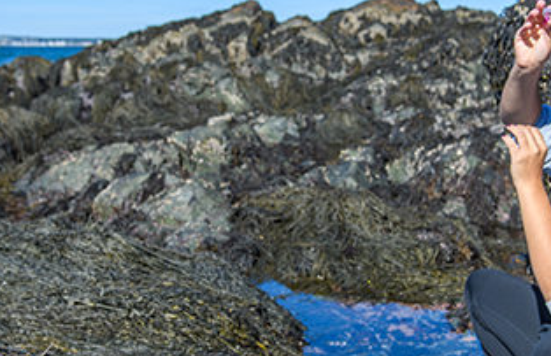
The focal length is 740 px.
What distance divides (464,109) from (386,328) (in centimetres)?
510

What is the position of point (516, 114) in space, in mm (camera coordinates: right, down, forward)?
(860, -225, 2622)

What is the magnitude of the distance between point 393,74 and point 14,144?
18.4 ft

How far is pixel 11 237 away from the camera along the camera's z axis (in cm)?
533

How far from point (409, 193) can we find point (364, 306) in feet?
8.72

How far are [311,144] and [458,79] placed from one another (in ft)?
8.36

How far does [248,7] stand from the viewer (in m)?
15.9

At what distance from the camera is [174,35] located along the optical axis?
14.9 metres

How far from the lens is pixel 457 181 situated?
6969mm

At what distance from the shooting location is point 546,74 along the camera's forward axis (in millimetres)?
3986

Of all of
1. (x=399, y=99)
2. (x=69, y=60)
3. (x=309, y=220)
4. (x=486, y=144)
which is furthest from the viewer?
(x=69, y=60)

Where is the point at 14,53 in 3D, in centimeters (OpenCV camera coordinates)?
(-2123, -1017, 6129)

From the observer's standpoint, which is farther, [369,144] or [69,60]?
[69,60]

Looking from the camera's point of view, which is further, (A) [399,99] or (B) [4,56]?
(B) [4,56]

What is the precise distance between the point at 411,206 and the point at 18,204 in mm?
4389

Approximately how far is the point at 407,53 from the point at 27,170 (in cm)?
633

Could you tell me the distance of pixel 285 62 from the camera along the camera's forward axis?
13411 millimetres

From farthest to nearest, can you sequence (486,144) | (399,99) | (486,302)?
1. (399,99)
2. (486,144)
3. (486,302)

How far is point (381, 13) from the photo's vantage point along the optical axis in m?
15.3

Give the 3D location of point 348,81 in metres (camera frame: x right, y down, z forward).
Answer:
(1.22, -1.61, 12.33)

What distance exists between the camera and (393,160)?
785 centimetres

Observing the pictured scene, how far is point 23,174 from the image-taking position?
924 cm
